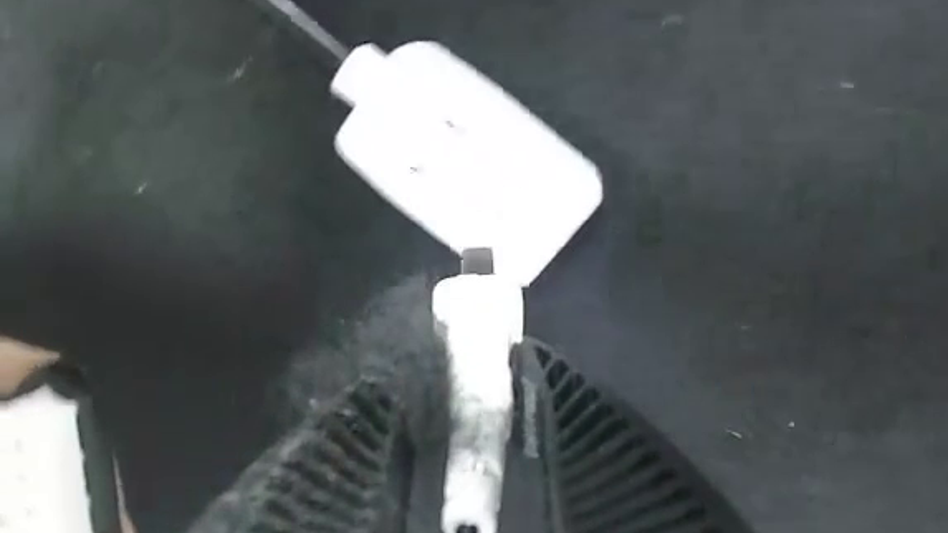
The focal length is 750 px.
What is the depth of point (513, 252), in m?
0.152
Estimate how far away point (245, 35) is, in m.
0.157
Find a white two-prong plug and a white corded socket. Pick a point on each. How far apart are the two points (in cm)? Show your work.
White two-prong plug: pixel (477, 325), depth ≈ 12.3 cm
White corded socket: pixel (467, 174), depth ≈ 14.9 cm
Gap in the image plane ≈ 2.8 cm
Depth gap = 14.9 - 12.3 = 2.6 cm
Total distance = √(gap in the image plane² + depth gap²) = √(2.8² + 2.6²) = 3.8 cm
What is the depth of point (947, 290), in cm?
17.2
